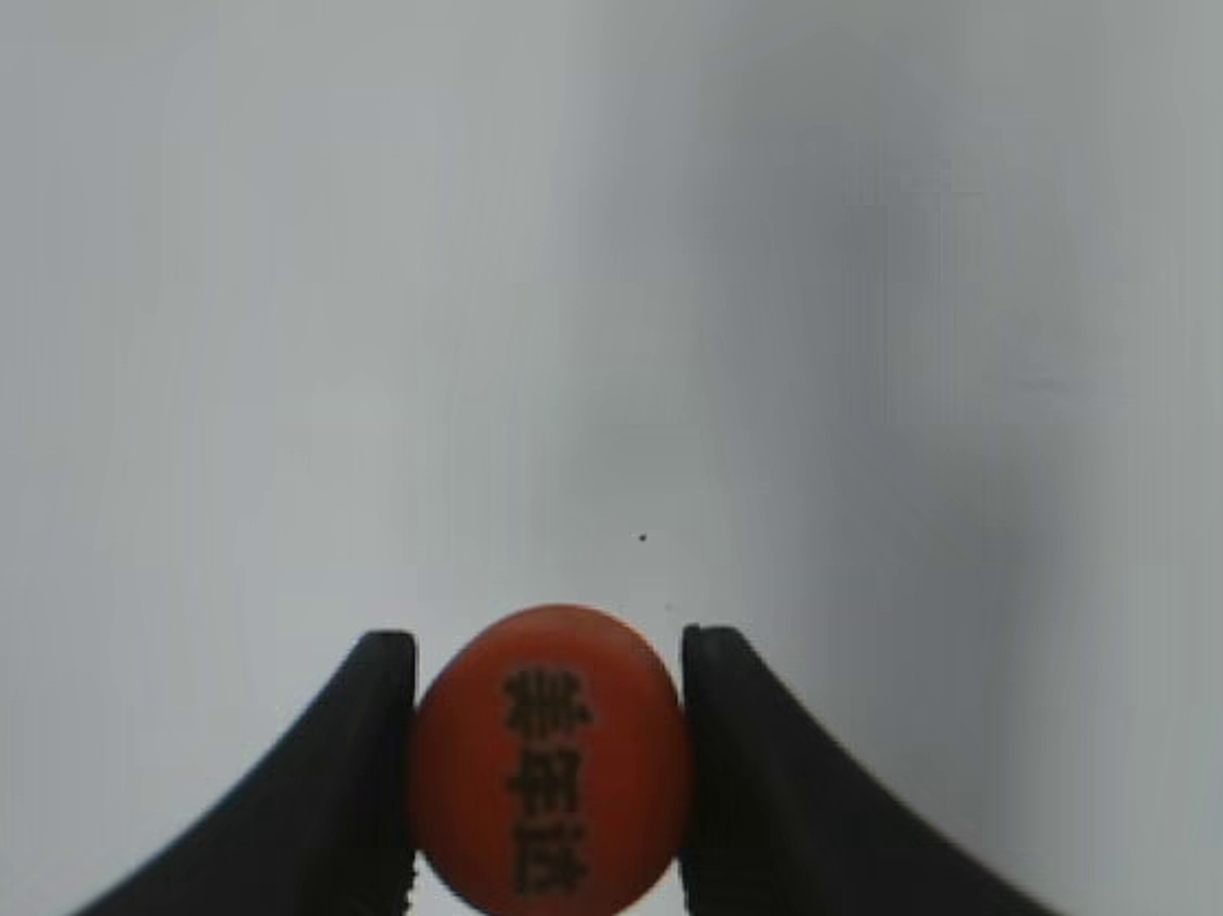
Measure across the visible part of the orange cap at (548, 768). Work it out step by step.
Real size ≈ 2.6 cm
Endpoints: (411, 768), (687, 768)
Size in the image = 687 - 411 = 276 px
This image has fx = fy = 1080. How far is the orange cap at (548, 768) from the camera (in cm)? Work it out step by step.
Depth = focal length * real size / size in the image = 1080 * 2.6 / 276 = 10.2 cm
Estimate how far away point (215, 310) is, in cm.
24.3
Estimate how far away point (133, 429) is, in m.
0.244
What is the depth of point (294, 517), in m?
0.240
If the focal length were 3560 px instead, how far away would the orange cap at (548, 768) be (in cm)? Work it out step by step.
Depth = focal length * real size / size in the image = 3560 * 2.6 / 276 = 33.5 cm
